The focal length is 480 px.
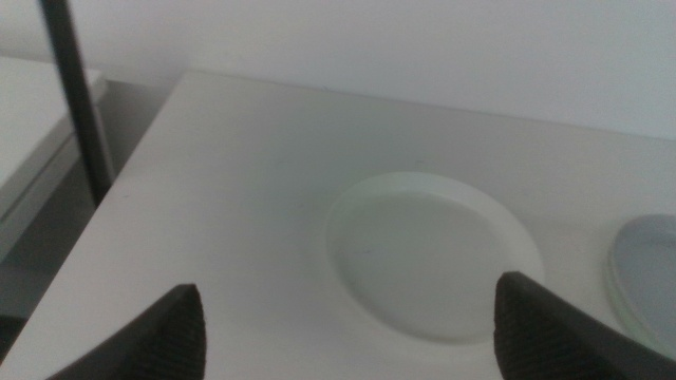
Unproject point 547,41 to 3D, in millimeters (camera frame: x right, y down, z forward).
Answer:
(234, -173, 549)

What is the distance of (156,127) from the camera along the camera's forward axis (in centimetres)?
50.9

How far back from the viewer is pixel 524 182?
1.702 feet

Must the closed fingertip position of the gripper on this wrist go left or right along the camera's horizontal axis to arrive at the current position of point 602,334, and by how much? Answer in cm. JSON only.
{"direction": "right", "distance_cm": 4.2}

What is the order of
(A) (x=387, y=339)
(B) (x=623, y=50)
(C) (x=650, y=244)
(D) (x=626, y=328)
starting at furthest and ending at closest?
(B) (x=623, y=50) → (C) (x=650, y=244) → (D) (x=626, y=328) → (A) (x=387, y=339)

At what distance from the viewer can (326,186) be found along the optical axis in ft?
1.554

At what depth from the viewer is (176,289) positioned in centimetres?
11.1

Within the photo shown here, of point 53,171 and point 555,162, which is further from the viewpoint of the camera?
point 555,162

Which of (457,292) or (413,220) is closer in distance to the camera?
(457,292)

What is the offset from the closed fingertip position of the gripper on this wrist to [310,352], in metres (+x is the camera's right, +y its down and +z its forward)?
(-0.027, 0.085, 0.221)

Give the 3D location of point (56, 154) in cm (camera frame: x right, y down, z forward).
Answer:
(-28.6, -3.8, 48.0)

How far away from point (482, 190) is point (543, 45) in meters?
0.195

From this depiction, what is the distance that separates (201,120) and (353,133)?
0.169 m

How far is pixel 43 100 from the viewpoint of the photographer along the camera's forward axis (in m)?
0.499

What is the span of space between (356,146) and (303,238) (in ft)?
0.495

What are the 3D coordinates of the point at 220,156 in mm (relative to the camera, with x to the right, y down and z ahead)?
(-125, -36, 486)

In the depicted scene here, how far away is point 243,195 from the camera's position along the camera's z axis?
0.449 meters

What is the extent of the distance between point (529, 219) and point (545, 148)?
139mm

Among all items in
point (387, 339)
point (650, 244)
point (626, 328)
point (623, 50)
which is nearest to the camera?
point (387, 339)

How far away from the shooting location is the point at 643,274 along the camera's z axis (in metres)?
0.432

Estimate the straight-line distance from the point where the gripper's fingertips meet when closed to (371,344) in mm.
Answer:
246

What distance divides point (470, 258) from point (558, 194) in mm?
156

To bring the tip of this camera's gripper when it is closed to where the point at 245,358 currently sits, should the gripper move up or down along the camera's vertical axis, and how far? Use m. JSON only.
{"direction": "down", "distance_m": 0.086}

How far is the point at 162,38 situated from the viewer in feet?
1.914

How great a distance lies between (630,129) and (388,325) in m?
0.461

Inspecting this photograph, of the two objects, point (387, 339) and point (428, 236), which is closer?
point (387, 339)

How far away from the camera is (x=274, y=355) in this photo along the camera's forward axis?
1.099 feet
